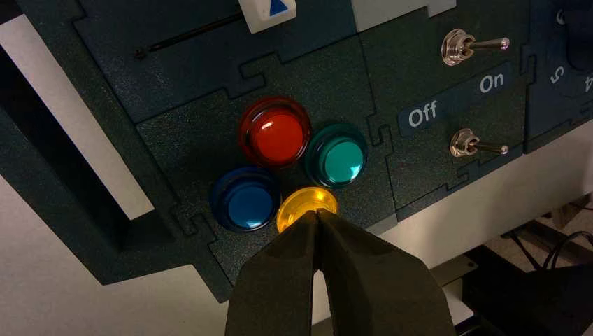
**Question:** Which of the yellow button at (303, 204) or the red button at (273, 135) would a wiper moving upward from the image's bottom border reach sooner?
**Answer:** The yellow button

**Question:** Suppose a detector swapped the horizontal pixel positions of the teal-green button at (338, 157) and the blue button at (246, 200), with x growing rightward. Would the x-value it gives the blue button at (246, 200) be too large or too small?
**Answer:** Too large

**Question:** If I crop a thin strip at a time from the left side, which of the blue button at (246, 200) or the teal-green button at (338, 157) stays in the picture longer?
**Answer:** The teal-green button

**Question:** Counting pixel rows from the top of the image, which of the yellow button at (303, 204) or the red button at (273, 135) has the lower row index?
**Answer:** The red button

